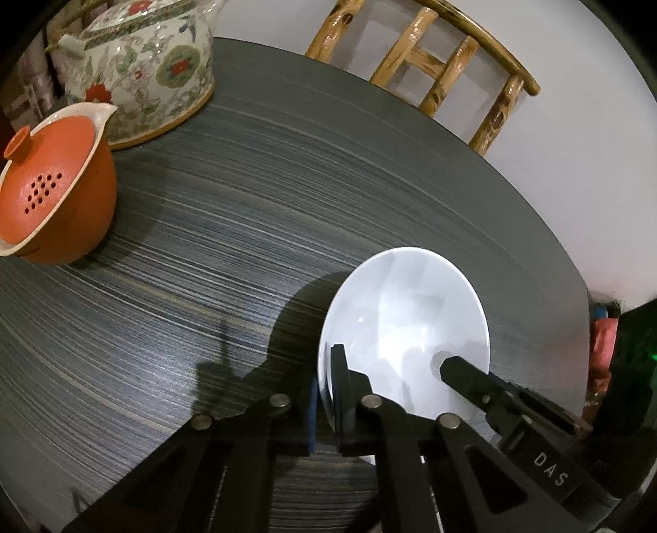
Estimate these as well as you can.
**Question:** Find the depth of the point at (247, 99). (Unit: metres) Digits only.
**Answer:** 0.19

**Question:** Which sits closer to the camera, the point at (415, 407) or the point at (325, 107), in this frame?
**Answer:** point at (415, 407)

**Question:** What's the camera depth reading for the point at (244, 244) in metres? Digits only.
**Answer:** 0.15

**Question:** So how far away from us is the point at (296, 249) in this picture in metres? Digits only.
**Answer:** 0.16

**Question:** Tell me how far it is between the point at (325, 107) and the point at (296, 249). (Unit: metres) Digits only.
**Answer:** 0.18

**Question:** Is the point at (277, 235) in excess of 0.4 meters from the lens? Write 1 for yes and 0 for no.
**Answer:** 0

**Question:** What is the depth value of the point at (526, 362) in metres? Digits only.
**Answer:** 0.25

